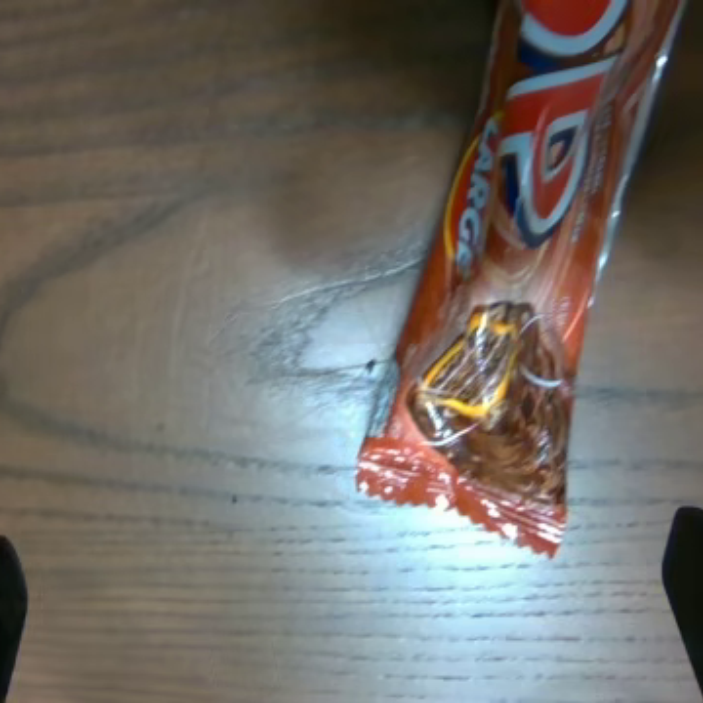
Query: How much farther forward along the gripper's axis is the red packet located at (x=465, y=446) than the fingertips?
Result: Approx. 4.8 cm.
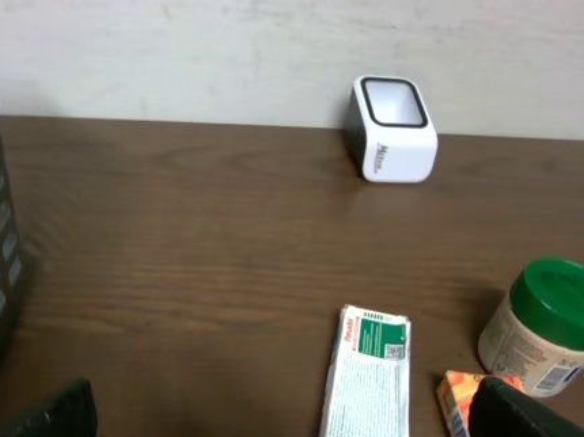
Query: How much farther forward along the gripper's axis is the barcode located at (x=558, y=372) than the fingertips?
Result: Approx. 15.5 cm.
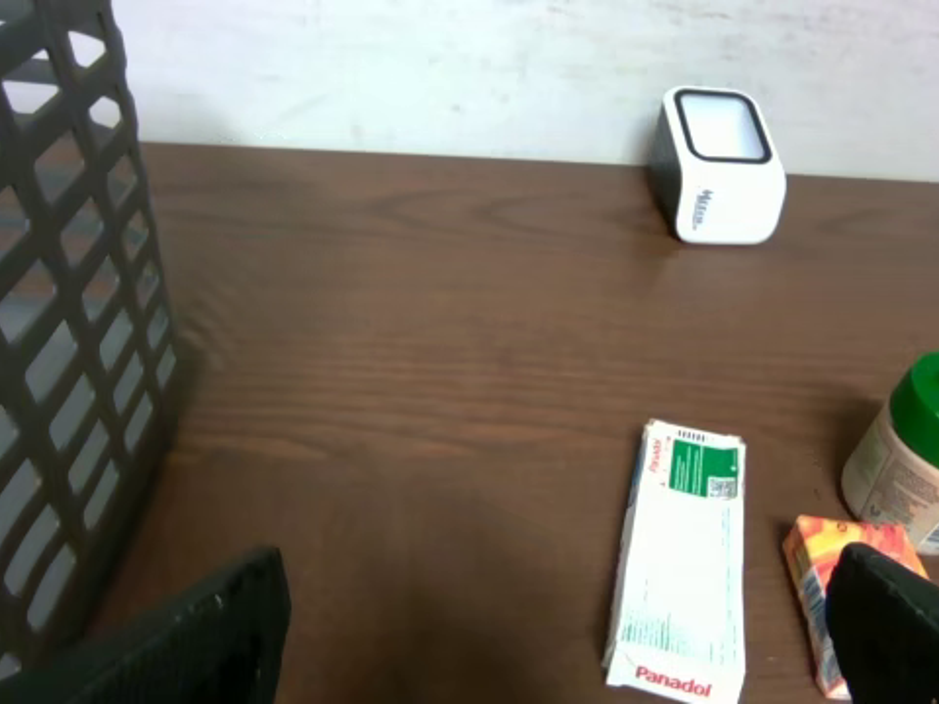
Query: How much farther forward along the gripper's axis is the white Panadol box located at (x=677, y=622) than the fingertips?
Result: Approx. 11.1 cm.
